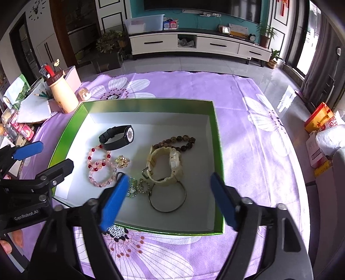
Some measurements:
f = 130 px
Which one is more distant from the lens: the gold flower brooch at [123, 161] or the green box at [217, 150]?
gold flower brooch
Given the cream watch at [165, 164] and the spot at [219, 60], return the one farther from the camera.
spot at [219, 60]
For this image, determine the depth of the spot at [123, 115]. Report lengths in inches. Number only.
10.6
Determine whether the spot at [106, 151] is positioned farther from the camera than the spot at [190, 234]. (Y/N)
Y
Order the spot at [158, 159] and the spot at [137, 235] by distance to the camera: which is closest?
spot at [137, 235]
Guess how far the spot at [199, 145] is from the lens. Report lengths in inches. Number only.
10.0
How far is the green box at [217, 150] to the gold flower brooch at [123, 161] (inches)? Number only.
6.4
